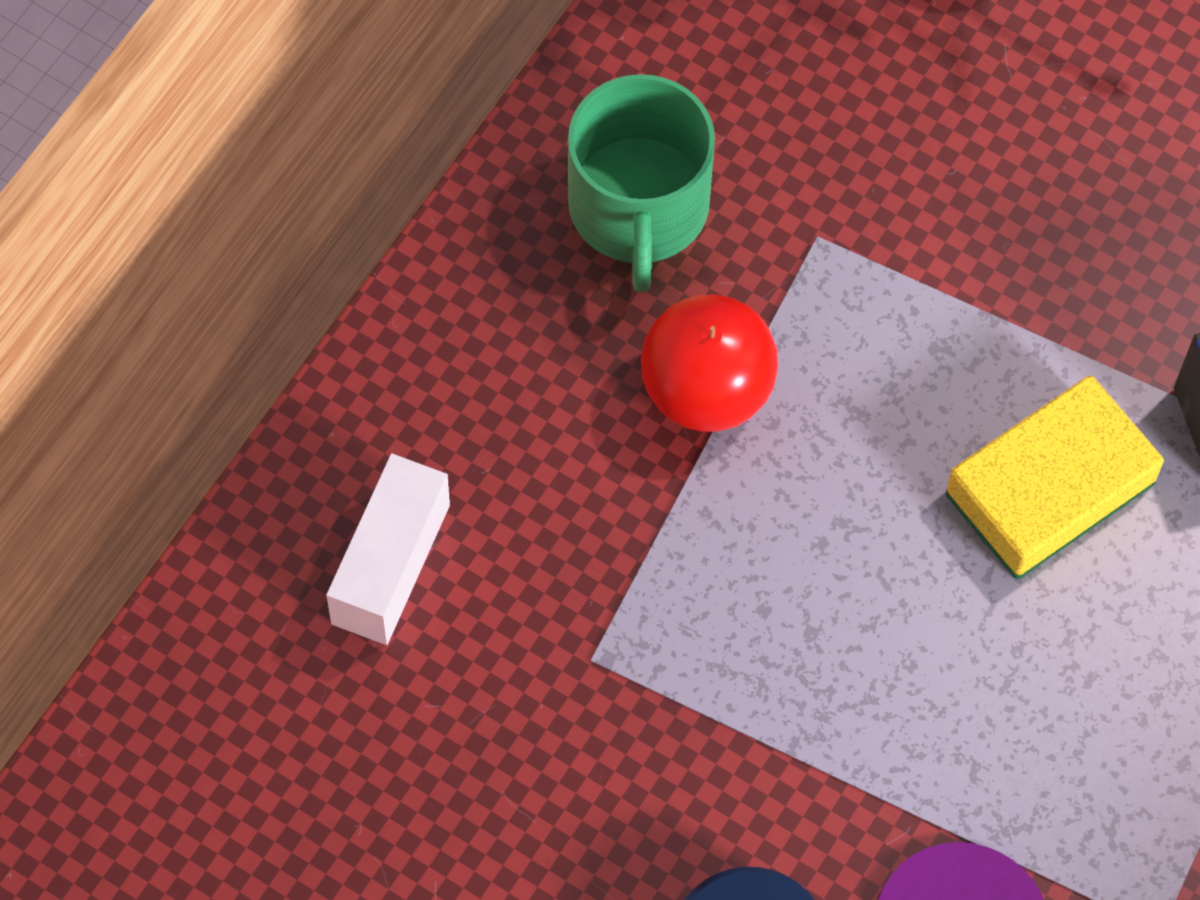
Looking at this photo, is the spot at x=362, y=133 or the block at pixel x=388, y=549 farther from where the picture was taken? the spot at x=362, y=133
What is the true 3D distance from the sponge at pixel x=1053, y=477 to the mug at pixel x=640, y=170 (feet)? The distance is about 1.0 feet.
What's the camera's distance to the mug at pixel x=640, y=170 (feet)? The camera is 6.8 feet from the mug at pixel x=640, y=170.
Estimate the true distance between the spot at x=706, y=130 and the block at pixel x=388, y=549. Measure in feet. Straight line: 1.0 feet.
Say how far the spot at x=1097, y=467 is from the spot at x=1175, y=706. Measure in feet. ~0.5 feet
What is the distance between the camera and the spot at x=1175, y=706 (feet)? The depth is 6.4 feet.
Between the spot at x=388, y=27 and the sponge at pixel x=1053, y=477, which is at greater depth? The spot at x=388, y=27 is further away.
